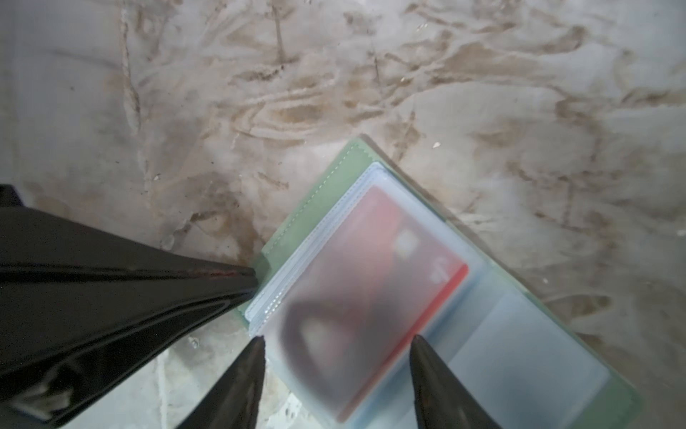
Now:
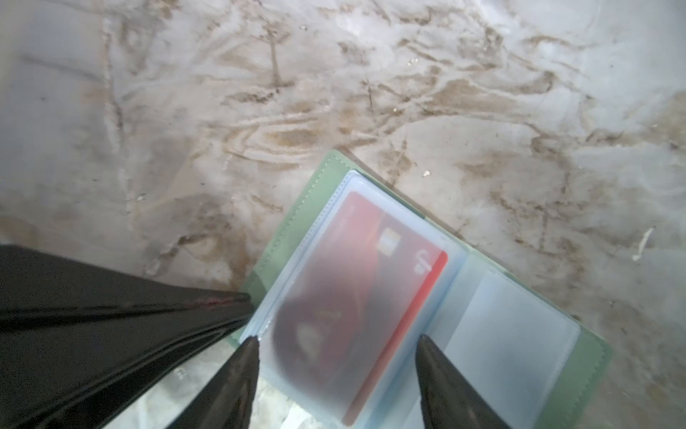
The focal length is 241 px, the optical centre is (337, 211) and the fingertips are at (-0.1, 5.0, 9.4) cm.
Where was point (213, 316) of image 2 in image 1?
[217, 287]
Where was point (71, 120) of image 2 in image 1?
[95, 107]
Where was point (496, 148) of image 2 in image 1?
[514, 114]
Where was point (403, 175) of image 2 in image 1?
[411, 147]
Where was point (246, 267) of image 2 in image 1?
[253, 243]
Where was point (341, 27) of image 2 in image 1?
out of view
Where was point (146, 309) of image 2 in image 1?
[152, 274]
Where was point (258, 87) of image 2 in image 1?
[264, 65]
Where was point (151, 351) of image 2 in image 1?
[157, 312]
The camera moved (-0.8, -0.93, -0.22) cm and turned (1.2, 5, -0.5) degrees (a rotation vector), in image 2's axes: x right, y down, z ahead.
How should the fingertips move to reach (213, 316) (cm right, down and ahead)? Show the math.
In image 1: (217, 287)
Lens distortion: small, but non-square pixels can throw off triangulation
Estimated depth ≈ 9.5 cm
Right of the camera ≈ -4.9 cm
Down from the camera ≈ 3.9 cm
Offset = (right, down, depth) − fingertips = (-4.9, 3.9, 9.5) − (-0.1, 5.0, 9.4) = (-4.8, -1.1, 0.1) cm
Is that point where the fingertips would close? maybe
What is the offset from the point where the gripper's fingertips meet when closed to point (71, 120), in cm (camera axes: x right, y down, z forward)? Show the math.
In image 1: (95, 107)
Lens distortion: small
Corrected for the turn = (95, 107) rotated by (-1.2, -5, 0.5) degrees = (52, 101)
Parallax in x = 52 − 71 = -19 px
Pixels from centre = 52 − 337 = -285 px
Depth = (focal length × move right − pixels from centre × move ahead) ÷ parallax = (241 × (-0.8) − (-285) × (-0.22)) ÷ (-19) = (-192.8 − 62.7) ÷ (-19) = -255.5 ÷ (-19) = 13.4 cm
Right of the camera ≈ -14.9 cm
Down from the camera ≈ -4.8 cm
Offset = (right, down, depth) − fingertips = (-14.9, -4.8, 13.4) − (-0.1, 5.0, 9.4) = (-14.8, -9.8, 4.0) cm
Is that point where the fingertips would close? no
